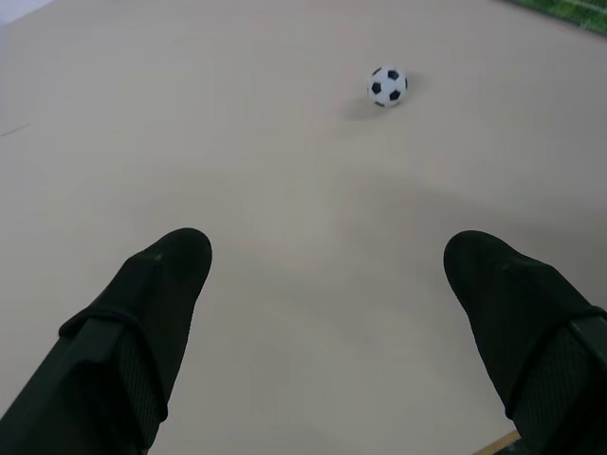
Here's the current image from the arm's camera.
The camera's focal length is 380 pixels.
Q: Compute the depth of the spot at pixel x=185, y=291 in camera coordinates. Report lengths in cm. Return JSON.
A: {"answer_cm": 8.6}
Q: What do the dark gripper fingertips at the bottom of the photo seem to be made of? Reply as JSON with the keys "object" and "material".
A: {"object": "gripper fingertips", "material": "rubber or soft plastic"}
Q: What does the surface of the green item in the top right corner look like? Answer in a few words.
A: Grassy green with a pale line
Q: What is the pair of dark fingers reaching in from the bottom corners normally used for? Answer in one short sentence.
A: They are used to grasp and hold objects.
